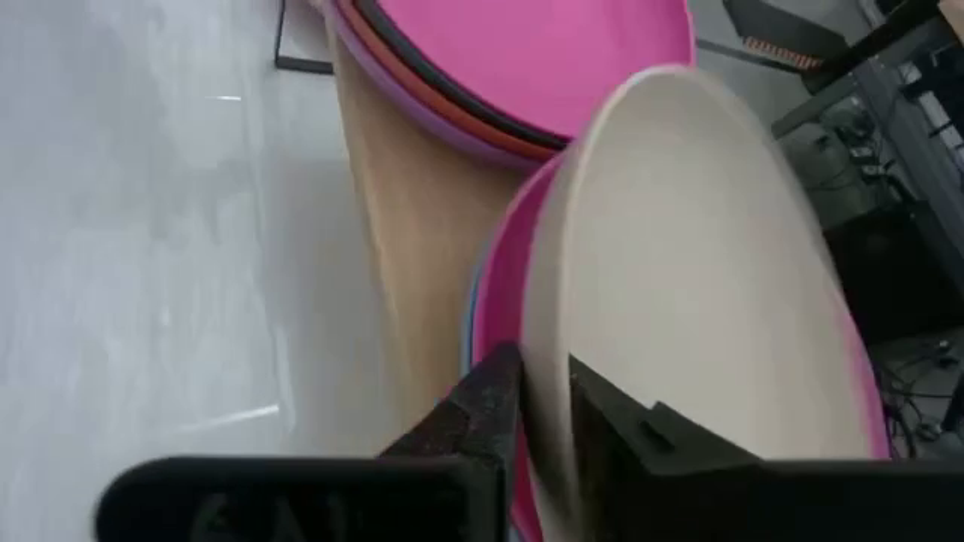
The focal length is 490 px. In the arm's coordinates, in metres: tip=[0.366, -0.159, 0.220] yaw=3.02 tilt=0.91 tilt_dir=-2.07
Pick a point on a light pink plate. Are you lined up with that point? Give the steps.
Light pink plate: at (539, 54)
Spot straight below the gripper: (413, 415)
Gap right in the picture ~ 0.031 m
Gap up in the picture ~ 0.150 m
Picture right, in the arm's axes = (cos(yaw), sin(yaw)) = (cos(3.02), sin(3.02)) = (-0.993, 0.121)
Picture up, in the arm's axes = (-sin(yaw), cos(yaw)) = (-0.121, -0.993)
Move = gap right * picture right + gap up * picture up = 0.031 * (-0.993, 0.121) + 0.150 * (-0.121, -0.993) = (-0.049, -0.145) m
New position = tip + move = (0.366, -0.159) + (-0.049, -0.145) = (0.317, -0.304) m
Length of the move = sqrt((-0.049)**2 + (-0.145)**2) = 0.153 m
Lined up (within 0.02 m)? 0.153 >= 0.02, so no
